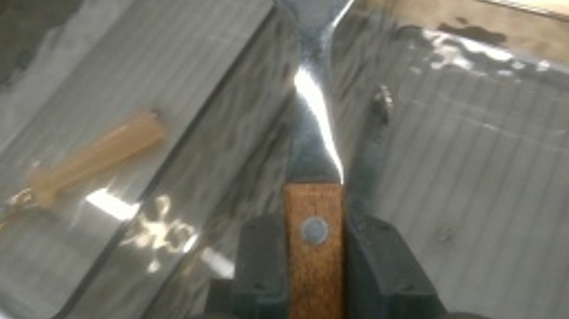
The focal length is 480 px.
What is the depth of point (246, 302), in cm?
7.4
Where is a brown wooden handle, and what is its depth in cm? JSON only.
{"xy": [136, 136], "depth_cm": 26.8}
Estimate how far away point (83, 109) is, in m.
0.30
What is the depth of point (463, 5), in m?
0.27
